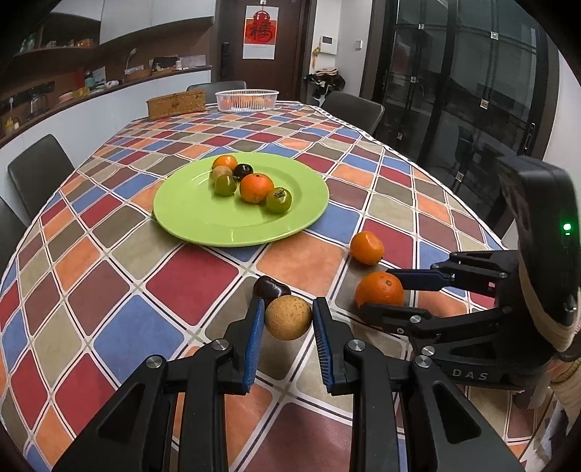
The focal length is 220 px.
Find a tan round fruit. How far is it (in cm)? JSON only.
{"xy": [288, 316], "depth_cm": 11.4}
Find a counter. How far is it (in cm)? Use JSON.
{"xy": [109, 283], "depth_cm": 16.5}
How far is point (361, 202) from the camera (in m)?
0.29
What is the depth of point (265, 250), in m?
0.21
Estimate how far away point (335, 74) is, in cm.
165.1
